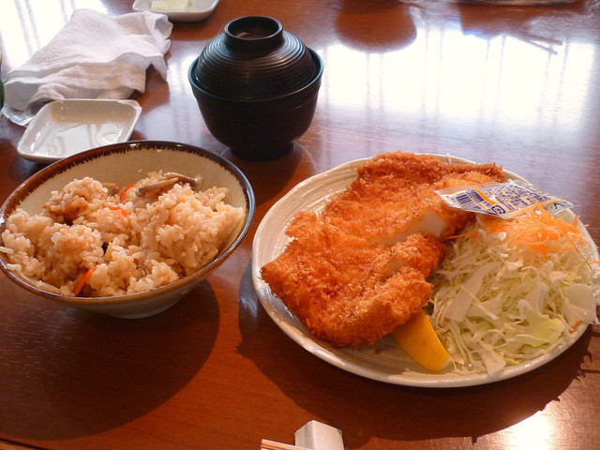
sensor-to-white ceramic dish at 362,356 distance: 529 millimeters
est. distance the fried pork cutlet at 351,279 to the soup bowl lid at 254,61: 212 millimeters
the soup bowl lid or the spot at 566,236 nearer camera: the spot at 566,236
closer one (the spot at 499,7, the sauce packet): the sauce packet
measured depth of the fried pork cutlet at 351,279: 558 millimeters
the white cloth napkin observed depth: 846 millimeters
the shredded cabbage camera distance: 559 millimeters
